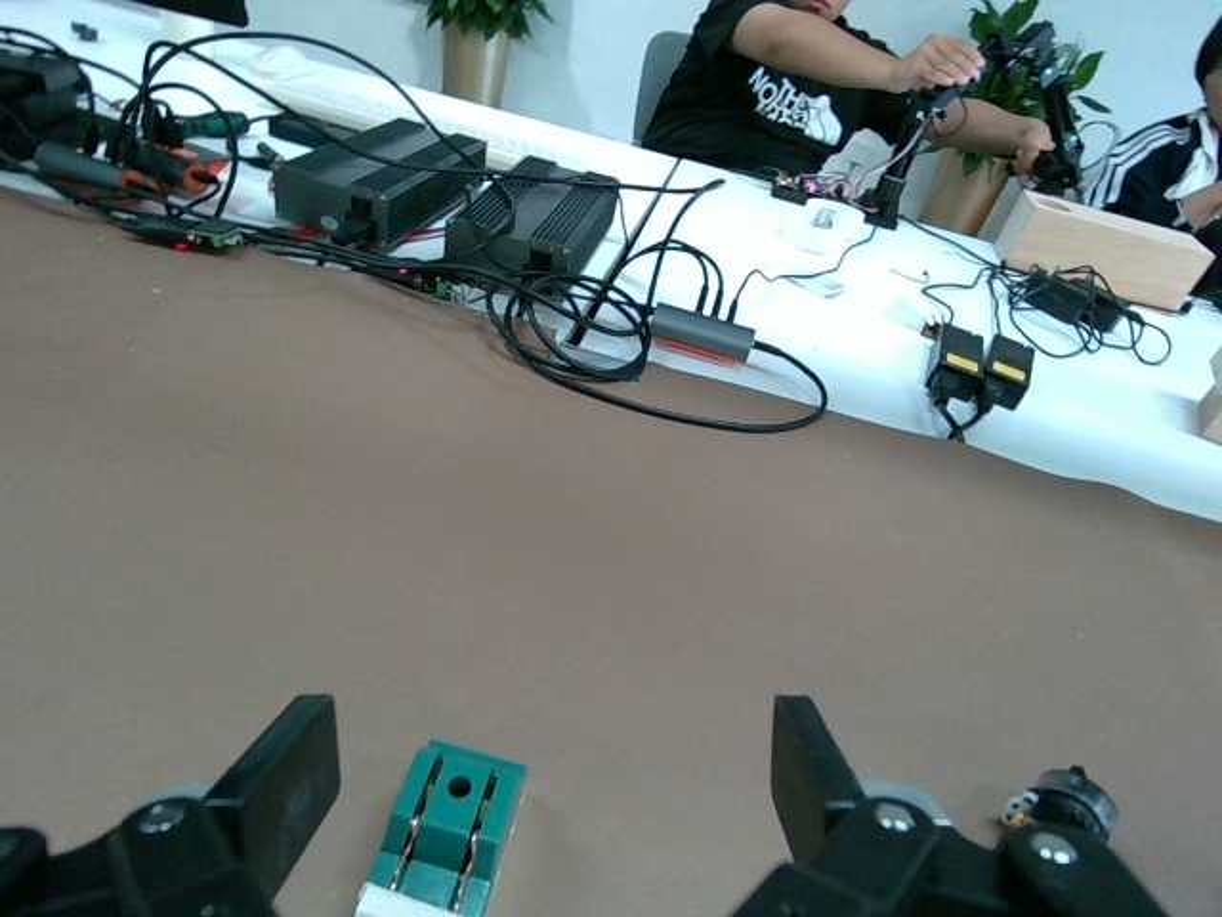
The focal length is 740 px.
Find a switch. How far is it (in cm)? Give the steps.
Location: (443, 826)
Edge pixels: (388, 824), (501, 858)
Size in pixels = sqrt((501 - 388)**2 + (858 - 824)**2) = 118 px
Physical size ~ 4.2 cm
Distance = focal length * physical size / size in pixels = 740 * 4.2 / 118 = 26.3 cm
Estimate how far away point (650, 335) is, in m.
0.654
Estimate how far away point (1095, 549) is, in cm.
55.5
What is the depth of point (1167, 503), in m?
0.655
